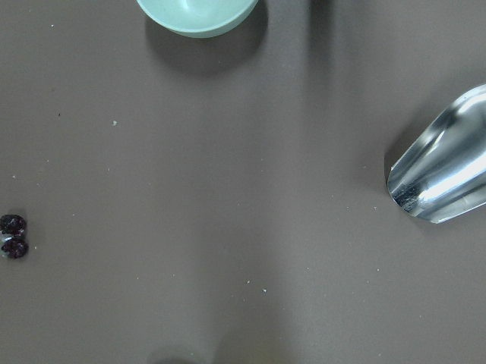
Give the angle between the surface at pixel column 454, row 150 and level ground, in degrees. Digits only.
5
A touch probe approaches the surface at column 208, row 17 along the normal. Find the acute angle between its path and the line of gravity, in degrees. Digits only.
12
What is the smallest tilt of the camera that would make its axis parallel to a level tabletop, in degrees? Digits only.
82
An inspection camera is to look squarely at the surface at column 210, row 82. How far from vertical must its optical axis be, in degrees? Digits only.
0
